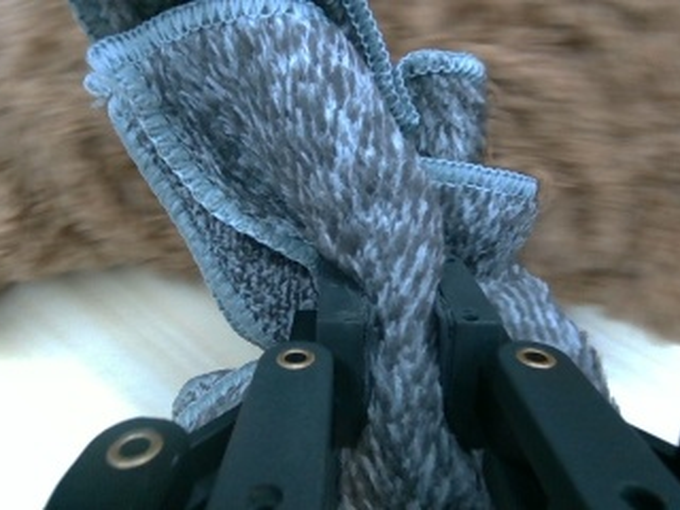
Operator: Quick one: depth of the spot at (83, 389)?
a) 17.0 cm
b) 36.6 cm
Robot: a
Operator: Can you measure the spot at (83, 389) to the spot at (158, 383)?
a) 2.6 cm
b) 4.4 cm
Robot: a
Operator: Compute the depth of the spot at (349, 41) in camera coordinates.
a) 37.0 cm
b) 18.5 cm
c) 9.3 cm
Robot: c
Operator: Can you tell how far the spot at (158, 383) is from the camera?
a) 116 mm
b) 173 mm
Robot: b
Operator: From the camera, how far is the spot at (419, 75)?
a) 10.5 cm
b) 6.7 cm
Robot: a
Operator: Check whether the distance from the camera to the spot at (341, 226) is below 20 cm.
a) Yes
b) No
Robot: a
